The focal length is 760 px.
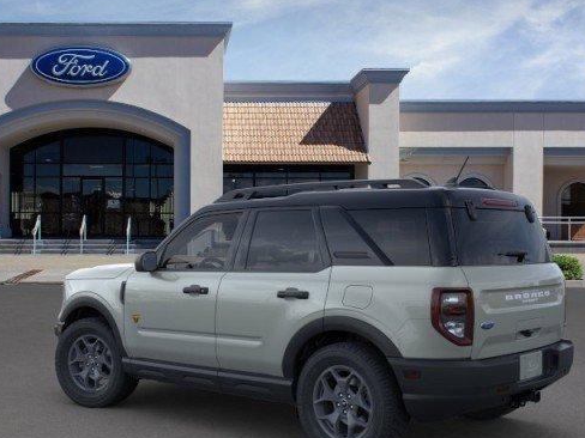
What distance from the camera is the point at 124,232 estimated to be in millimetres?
31798

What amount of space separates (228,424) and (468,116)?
92.7 ft

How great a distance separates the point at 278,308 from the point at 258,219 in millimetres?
781

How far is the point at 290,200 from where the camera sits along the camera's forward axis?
558 centimetres

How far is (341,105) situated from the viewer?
30.7m

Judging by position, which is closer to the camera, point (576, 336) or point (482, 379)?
point (482, 379)

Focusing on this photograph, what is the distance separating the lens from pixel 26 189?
32.0m

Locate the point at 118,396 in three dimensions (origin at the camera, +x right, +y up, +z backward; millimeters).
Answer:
(-1469, -1502, -6460)

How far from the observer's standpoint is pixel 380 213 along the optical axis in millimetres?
5036

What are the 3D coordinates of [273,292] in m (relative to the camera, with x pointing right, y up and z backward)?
(-0.13, -0.52, -5.34)

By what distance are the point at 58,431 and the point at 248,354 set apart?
1.59 meters

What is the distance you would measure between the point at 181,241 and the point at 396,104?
23.8 meters

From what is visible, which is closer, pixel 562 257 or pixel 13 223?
pixel 562 257

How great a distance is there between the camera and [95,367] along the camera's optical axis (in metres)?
6.61

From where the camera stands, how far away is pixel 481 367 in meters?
4.58

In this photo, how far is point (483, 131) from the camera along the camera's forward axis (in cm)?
3240

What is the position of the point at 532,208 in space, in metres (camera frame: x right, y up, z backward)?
(1.80, 0.08, -5.64)

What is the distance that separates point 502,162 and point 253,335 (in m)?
29.7

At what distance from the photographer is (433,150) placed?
32261 millimetres

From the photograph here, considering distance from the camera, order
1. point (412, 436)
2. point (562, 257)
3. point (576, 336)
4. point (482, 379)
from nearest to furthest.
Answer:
point (482, 379) → point (412, 436) → point (576, 336) → point (562, 257)

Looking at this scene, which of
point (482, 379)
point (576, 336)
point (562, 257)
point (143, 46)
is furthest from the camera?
point (143, 46)

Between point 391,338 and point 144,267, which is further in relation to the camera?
point 144,267

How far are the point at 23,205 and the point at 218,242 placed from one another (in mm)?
27792
